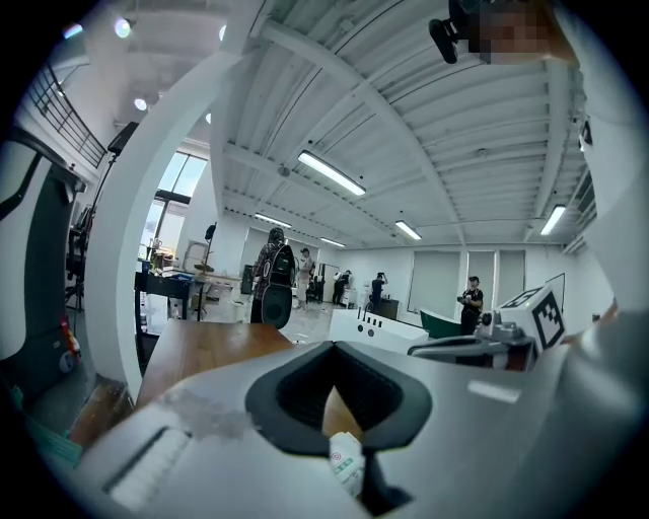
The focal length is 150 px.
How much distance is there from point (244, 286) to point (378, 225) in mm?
4465

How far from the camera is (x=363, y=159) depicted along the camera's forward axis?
1.98m

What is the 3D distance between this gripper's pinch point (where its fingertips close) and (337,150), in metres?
2.43

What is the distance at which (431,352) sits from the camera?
13.4cm

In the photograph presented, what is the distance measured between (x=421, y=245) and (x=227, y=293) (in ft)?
20.22

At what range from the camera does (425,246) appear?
14.154ft

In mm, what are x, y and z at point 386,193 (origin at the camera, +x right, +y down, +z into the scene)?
(1098, -1303, 2633)

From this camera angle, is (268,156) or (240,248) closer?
(268,156)

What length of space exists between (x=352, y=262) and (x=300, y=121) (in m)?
4.59

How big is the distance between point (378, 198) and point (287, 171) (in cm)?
181.5

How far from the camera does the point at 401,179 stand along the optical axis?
2.21 meters

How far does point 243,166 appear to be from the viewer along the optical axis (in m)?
2.51

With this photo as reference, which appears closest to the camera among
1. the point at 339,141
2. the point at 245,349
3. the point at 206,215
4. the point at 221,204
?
the point at 245,349

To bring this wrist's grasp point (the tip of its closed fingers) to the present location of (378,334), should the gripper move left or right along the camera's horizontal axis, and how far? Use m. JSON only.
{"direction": "right", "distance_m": 0.681}

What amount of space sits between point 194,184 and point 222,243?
250.0 cm

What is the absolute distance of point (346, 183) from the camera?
2.13 m

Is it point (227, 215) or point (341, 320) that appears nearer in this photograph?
point (341, 320)

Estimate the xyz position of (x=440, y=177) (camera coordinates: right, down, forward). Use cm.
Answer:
(174.5, -131.7, 189.2)

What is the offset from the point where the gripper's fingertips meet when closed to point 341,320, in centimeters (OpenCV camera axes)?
(20.9, 93.1, 236.6)

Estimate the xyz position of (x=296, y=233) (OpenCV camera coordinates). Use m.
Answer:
(-1.034, -0.940, 4.899)

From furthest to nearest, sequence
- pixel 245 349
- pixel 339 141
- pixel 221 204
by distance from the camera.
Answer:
1. pixel 221 204
2. pixel 339 141
3. pixel 245 349

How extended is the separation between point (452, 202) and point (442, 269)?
226.7cm

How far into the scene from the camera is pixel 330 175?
6.584 ft

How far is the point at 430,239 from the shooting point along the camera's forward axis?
406.7 centimetres

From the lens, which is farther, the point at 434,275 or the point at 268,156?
the point at 434,275

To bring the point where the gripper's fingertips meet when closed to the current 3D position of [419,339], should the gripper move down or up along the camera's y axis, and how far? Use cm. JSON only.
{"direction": "down", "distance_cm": 91.2}

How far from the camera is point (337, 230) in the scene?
16.318ft
